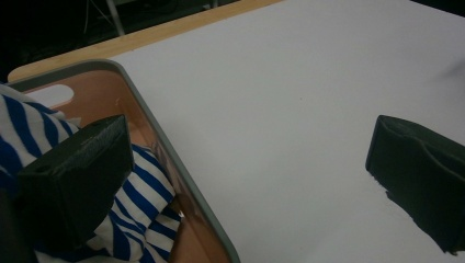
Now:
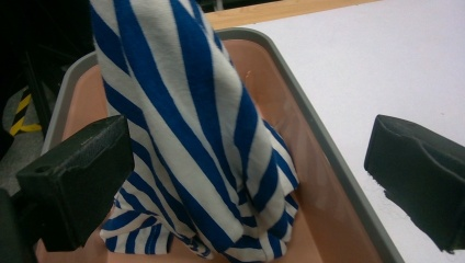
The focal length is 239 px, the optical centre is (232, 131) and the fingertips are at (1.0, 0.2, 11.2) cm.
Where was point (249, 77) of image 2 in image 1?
[119, 104]
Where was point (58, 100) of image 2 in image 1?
out of view
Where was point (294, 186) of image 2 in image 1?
[168, 200]
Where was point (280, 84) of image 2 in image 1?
[139, 107]
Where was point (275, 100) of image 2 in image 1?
[143, 122]
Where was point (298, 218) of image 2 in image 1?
[186, 229]
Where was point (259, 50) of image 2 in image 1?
[118, 78]
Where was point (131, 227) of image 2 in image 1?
out of view
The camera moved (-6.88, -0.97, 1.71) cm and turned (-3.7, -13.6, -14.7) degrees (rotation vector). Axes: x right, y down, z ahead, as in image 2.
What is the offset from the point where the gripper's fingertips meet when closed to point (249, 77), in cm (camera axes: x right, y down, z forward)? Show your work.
Same point in image 1: (119, 104)
Lens distortion: small
Corrected for the turn = (119, 104) rotated by (3.7, 13.6, 14.7) degrees = (192, 72)
Shift in x = 192 - 249 = -57 px
Pixels from centre = 192 - 232 = -40 px
Depth = (focal length * move right - pixels from centre * move ahead) / shift = (239 * (-6.88) - (-40) * 1.71) / (-57) = (-1644.32 - (-68.4)) / (-57) = -1575.92 / (-57) = 27.6 cm
Right of the camera = (x - centre x) * depth / focal length = (249 - 232) * 27.6 / 239 = 2.0 cm
Down from the camera = (y - centre y) * depth / focal length = (77 - 131) * 27.6 / 239 = -6.2 cm
From the fingertips = (right, down, depth) - fingertips = (2.0, -6.2, 27.6) - (1.0, 0.2, 11.2) = (1.0, -6.4, 16.4) cm
Between the fingers? no
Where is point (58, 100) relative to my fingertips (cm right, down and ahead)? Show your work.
Same point in image 1: out of view, so can't triangulate
Depth by eye ~ 20.0 cm
Right of the camera ~ -14.7 cm
Down from the camera ~ -2.7 cm
From the fingertips = (right, down, depth) - fingertips = (-14.7, -2.7, 20.0) - (1.0, 0.2, 11.2) = (-15.7, -2.9, 8.8) cm
Between the fingers? no
